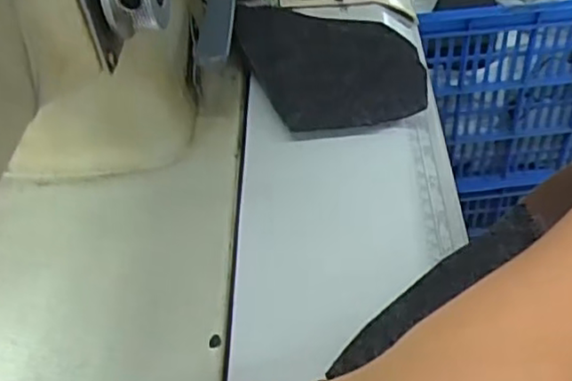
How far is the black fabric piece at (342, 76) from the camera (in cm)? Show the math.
Edges: (241, 61), (427, 72)
True span ≈ 12.2 cm
Span in pixels = √((427 − 241)² + (72 − 61)²) = 186 px
Focal length ≈ 660 px
Depth = focal length × true span / span in pixels = 660 × 12.2 / 186 = 43.3 cm
